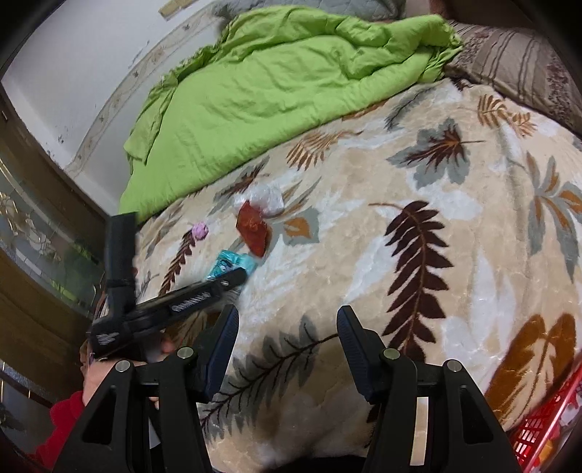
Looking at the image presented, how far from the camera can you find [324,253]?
22.1 centimetres

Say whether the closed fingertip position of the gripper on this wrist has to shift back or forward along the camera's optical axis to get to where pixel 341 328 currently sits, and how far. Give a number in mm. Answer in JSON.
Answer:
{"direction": "back", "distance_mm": 22}

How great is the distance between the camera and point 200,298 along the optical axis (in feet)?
0.54

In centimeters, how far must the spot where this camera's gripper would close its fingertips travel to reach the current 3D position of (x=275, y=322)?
7.5

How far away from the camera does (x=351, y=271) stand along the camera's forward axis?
0.625 ft

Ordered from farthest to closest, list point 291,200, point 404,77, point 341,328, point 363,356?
point 404,77, point 291,200, point 341,328, point 363,356

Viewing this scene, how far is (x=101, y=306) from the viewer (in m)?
0.46

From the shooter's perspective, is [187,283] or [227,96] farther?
[227,96]

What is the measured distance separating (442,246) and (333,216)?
12.5cm

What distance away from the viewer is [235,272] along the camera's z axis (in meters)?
0.24

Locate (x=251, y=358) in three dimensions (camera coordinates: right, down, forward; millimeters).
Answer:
(-32, 97, 184)

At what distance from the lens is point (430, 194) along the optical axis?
0.19 m

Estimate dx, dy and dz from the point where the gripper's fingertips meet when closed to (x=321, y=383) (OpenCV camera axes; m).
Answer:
(0.024, 0.060, 0.014)

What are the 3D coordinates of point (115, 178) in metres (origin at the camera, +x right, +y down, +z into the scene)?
(-0.938, -0.397, 0.906)

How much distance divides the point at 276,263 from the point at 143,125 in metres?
0.70

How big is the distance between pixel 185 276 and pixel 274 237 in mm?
172

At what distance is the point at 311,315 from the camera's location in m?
0.18

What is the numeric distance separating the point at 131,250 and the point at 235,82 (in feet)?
1.93

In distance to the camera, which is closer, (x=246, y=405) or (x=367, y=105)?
(x=246, y=405)

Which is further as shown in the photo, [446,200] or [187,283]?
[187,283]

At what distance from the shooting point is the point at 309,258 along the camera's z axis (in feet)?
0.75

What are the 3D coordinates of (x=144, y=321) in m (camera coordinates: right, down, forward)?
(-0.101, 0.049, 0.129)

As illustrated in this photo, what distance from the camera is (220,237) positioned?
1.155 feet

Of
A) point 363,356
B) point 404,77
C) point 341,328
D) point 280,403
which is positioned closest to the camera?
point 363,356

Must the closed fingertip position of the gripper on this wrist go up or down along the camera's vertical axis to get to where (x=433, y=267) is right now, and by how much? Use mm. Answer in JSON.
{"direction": "up", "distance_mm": 24}

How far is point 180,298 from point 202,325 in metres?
0.11

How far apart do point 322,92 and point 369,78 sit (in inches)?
4.86
